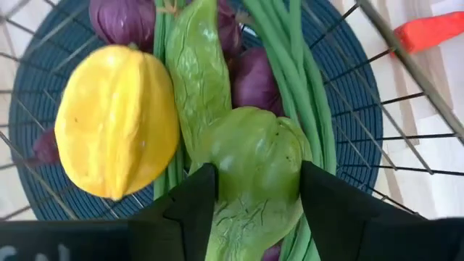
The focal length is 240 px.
From the camera's view, can you rule out the yellow pepper seen at 116,119 being to the right of the green pepper seen at 253,156? yes
If every pixel's x is replaced by the image width minus x, which side of the yellow pepper seen at 116,119 does the green pepper seen at 253,156 land on, left or right? left
